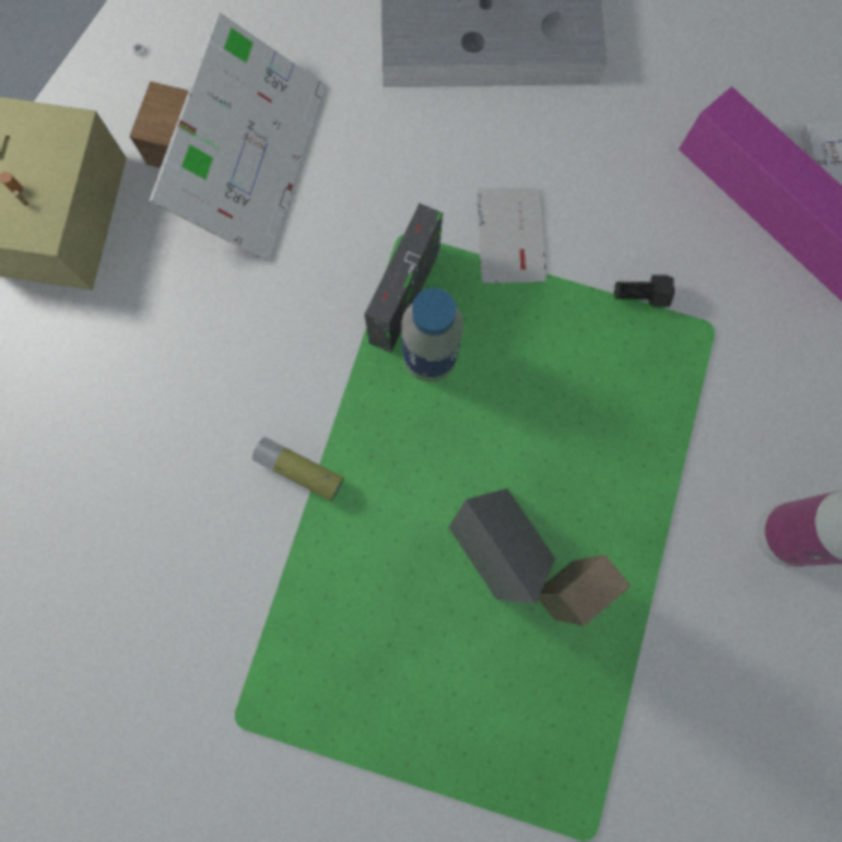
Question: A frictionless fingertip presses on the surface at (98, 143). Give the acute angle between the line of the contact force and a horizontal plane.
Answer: 0 degrees

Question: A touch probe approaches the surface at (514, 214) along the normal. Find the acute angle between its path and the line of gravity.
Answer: 0 degrees

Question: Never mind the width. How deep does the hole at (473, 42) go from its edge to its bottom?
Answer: 2.2cm

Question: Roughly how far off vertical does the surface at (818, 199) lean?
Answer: 90 degrees

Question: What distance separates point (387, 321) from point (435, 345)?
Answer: 4.3cm

